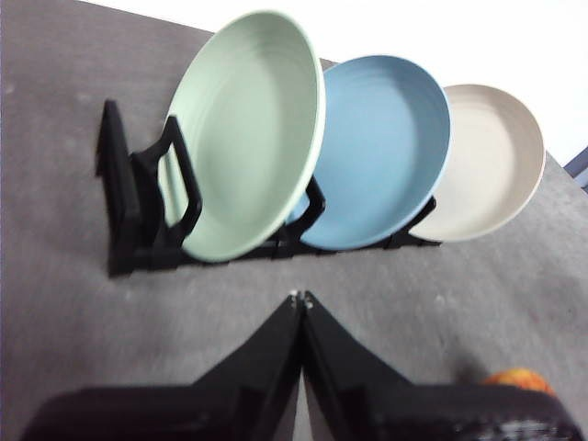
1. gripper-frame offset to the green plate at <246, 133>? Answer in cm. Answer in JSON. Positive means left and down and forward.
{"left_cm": 4.9, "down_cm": -1.5, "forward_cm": 26.3}
